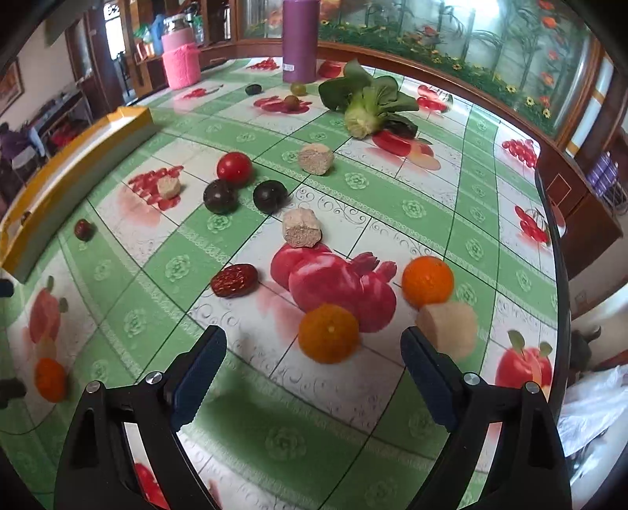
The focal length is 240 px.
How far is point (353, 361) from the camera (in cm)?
13.1
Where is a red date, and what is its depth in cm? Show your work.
Position in the image: (234, 280)
Opposite edges: (231, 265), (237, 297)
Apparent size = sqrt((237 - 231)^2 + (297 - 265)^2) = 33 px
True size ≈ 2.0 cm
Depth = focal length * true size / apparent size = 240 * 2.0 / 33 = 14.5 cm
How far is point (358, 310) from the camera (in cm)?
14.7
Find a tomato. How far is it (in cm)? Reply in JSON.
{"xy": [234, 168], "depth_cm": 17.5}
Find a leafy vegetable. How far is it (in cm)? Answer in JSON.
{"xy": [367, 102], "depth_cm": 23.0}
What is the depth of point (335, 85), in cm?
23.5
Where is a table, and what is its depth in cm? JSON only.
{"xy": [510, 243], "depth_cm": 18.6}
